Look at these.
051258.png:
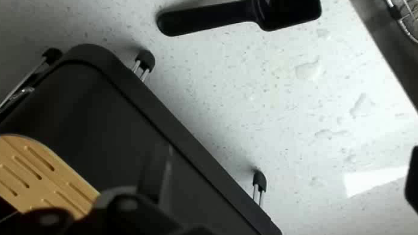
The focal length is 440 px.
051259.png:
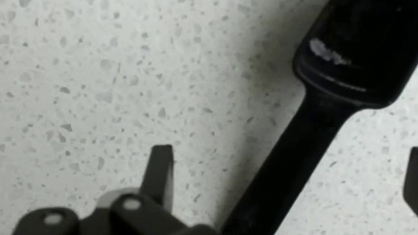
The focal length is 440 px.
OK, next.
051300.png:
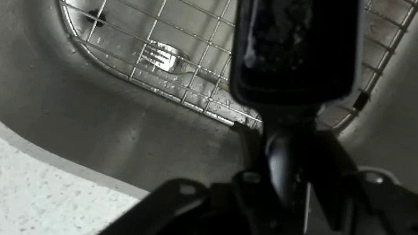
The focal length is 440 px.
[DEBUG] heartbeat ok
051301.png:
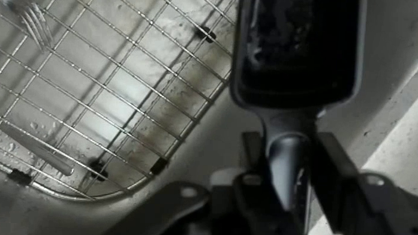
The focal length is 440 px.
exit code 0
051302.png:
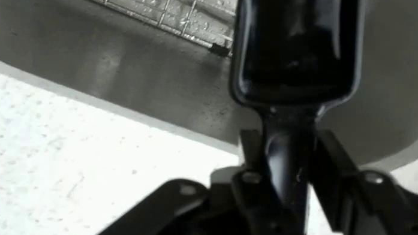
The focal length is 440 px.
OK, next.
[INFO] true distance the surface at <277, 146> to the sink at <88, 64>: 9 in.
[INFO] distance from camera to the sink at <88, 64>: 14 in.
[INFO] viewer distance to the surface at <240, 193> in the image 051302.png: 5 in.
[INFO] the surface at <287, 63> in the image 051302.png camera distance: 6 in.
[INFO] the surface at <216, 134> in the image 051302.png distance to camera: 13 in.
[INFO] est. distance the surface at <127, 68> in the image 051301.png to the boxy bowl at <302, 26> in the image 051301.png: 14 in.
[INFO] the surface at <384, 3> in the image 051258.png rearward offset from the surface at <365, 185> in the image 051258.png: 4 in.
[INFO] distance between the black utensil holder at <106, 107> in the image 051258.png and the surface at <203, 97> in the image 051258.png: 6 in.
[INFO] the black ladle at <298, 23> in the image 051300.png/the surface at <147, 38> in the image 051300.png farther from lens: The surface at <147, 38> in the image 051300.png.
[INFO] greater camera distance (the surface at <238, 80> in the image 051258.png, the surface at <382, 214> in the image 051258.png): The surface at <382, 214> in the image 051258.png.
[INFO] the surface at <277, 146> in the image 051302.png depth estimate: 6 in.
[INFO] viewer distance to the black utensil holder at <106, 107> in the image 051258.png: 13 in.
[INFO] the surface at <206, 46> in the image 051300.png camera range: 19 in.
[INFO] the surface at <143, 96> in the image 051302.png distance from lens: 13 in.
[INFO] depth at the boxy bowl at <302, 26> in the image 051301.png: 6 in.
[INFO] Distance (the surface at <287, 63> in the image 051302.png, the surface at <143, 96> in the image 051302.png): 8 in.
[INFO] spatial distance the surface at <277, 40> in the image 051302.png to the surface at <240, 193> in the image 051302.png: 2 in.
